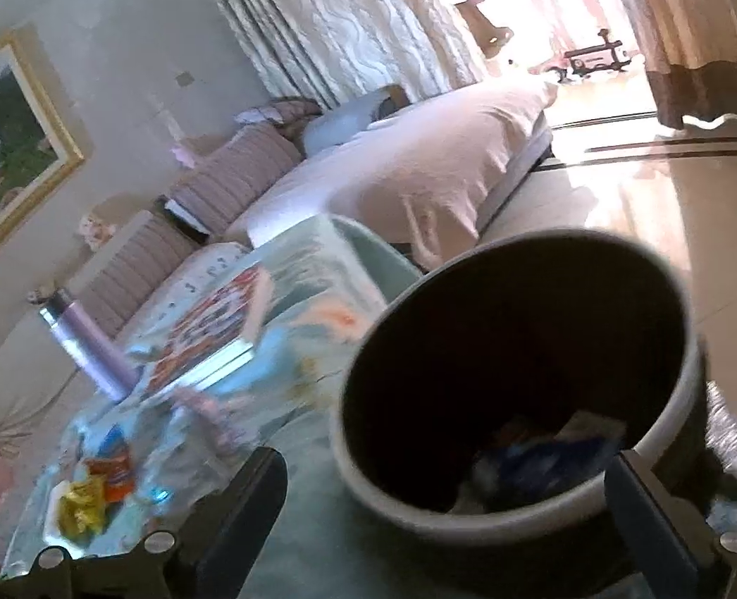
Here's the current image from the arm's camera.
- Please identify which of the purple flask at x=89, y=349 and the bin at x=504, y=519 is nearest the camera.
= bin
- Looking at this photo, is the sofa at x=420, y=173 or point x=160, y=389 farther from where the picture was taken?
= sofa at x=420, y=173
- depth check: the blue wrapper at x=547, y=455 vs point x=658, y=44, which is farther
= point x=658, y=44
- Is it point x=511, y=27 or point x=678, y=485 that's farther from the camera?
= point x=511, y=27
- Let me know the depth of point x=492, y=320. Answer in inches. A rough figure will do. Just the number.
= 12
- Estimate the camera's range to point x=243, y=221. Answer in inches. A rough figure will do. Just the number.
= 74
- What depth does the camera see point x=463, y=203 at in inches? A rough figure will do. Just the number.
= 47
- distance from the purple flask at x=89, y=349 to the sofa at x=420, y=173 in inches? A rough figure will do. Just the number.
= 36
